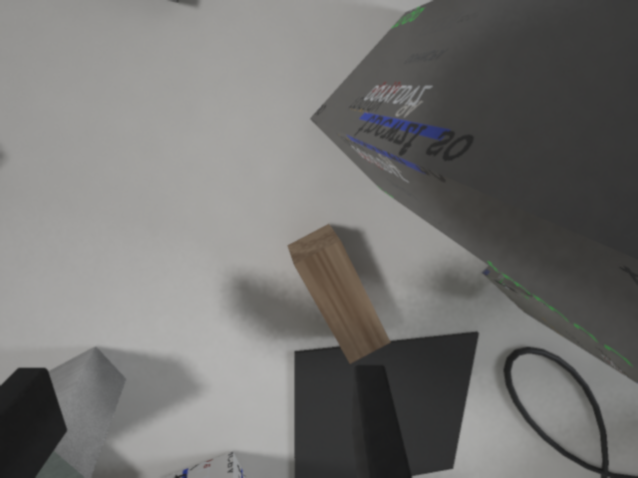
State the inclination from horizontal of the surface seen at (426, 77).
about 90°
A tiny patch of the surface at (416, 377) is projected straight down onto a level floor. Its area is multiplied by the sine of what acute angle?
about 90°
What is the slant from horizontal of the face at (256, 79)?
about 0°
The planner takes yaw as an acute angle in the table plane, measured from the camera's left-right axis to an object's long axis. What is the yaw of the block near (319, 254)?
about 65°
